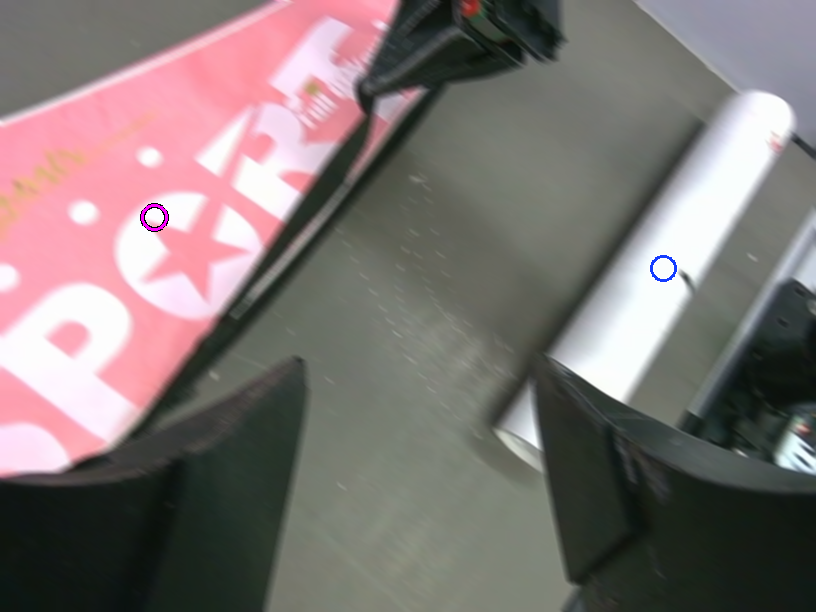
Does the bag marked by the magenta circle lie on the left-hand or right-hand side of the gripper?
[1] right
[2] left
[2]
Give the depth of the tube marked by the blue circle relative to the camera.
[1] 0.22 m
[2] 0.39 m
[2]
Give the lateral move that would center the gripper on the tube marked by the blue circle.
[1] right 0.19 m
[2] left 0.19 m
[1]
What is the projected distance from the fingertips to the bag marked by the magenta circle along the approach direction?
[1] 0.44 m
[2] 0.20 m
[2]
